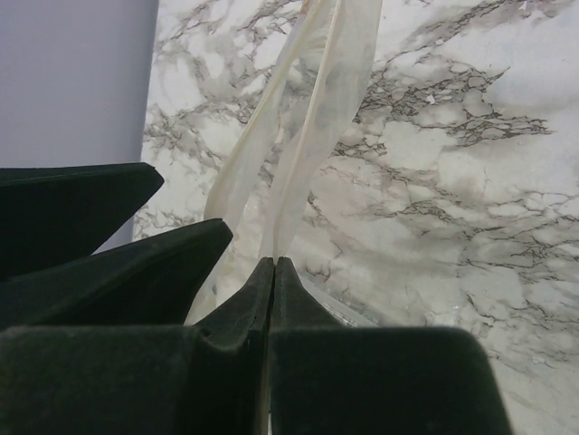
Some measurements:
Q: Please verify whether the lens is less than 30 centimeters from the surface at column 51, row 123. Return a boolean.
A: False
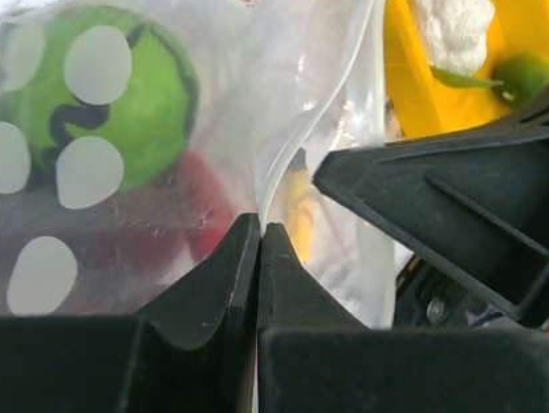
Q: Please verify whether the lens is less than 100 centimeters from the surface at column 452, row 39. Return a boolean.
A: True
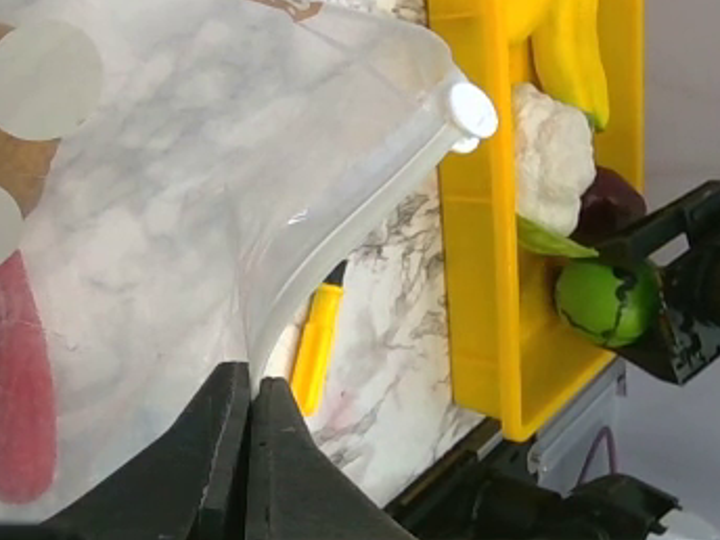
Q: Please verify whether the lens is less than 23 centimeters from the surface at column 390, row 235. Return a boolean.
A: False
